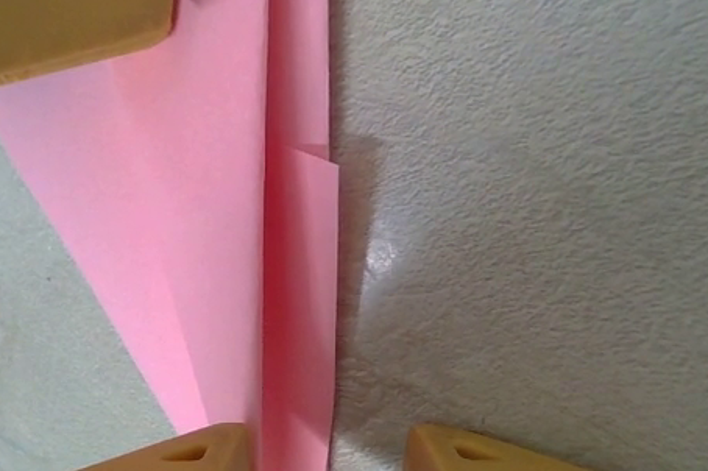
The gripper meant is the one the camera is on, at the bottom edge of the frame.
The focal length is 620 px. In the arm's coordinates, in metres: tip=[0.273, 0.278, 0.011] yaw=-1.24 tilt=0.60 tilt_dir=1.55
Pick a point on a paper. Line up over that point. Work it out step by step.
Paper: at (297, 325)
Where the gripper would land: (353, 432)
Offset right in the picture ~ -0.009 m
Offset up in the picture ~ 0.018 m
Picture right, in the arm's axes = (cos(yaw), sin(yaw)) = (cos(-1.24), sin(-1.24)) = (0.325, -0.946)
Picture up, in the arm's axes = (-sin(yaw), cos(yaw)) = (0.946, 0.325)
Move = offset right * picture right + offset up * picture up = -0.009 * (0.325, -0.946) + 0.018 * (0.946, 0.325) = (0.014, 0.014) m
Goal = tip + move = (0.273, 0.278) + (0.014, 0.014) = (0.287, 0.292) m
Length of the move = sqrt(0.014**2 + 0.014**2) = 0.01980 m
Lined up to begin with (within 0.02 m)? 0.01980 < 0.02, so yes
